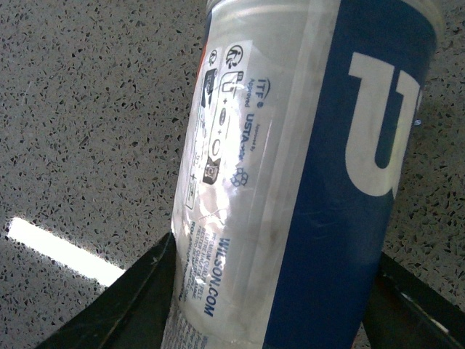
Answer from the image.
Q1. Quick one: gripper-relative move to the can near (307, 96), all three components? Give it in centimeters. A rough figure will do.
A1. right 1 cm, up 5 cm and back 1 cm

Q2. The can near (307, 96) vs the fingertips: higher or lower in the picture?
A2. higher

